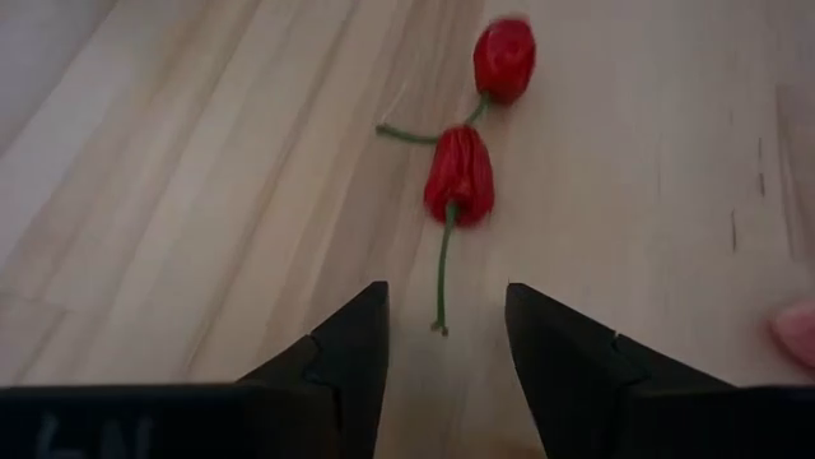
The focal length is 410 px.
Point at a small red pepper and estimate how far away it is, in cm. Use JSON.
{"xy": [504, 46], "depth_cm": 12.9}
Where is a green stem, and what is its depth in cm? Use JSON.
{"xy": [451, 212], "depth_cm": 12.1}
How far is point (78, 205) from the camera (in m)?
0.128
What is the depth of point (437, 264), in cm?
12.1
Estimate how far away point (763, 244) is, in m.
0.125
